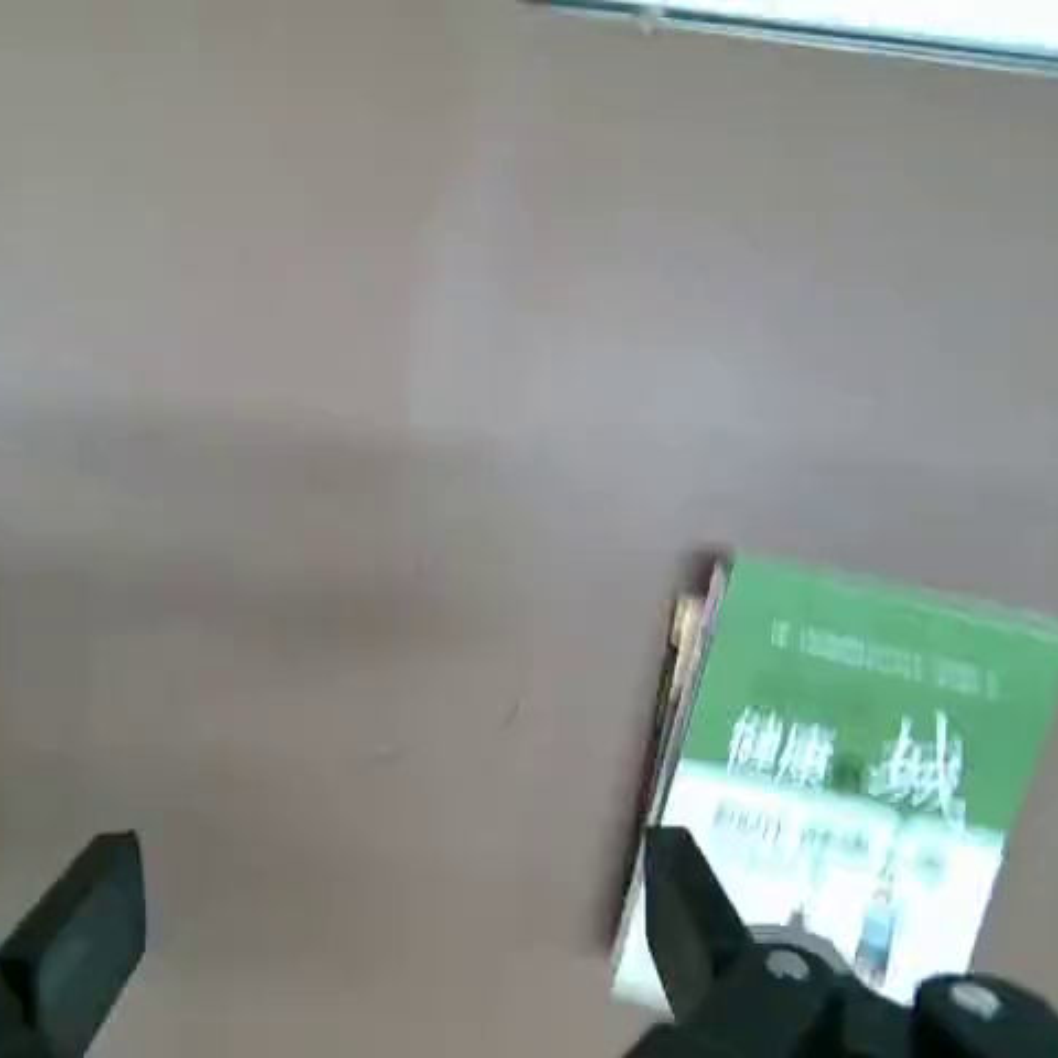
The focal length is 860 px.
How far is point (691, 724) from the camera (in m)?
0.438
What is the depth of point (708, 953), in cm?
10.5
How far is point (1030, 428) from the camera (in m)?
0.449
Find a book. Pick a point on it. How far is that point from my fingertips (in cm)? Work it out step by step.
Where the fingertips would meet: at (401, 831), depth ≈ 15.6 cm
Book: at (858, 728), depth ≈ 43.0 cm
Forward = object depth - fingertip depth = 43.0 - 15.6 = 27.4 cm
Right of the fingertips ≈ 21.6 cm
Down from the fingertips ≈ 4.5 cm
Distance = √(forward² + right² + down²) = √(27.4² + 21.6² + 4.5²) = 35.2 cm
